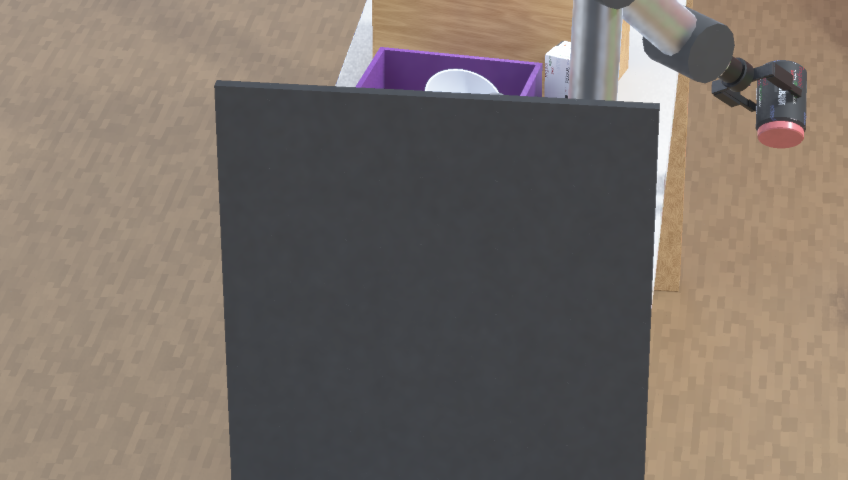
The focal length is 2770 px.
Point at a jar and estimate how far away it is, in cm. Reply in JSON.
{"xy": [781, 109], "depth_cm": 474.5}
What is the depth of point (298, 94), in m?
4.133
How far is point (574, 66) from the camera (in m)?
4.453
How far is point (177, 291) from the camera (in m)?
6.308
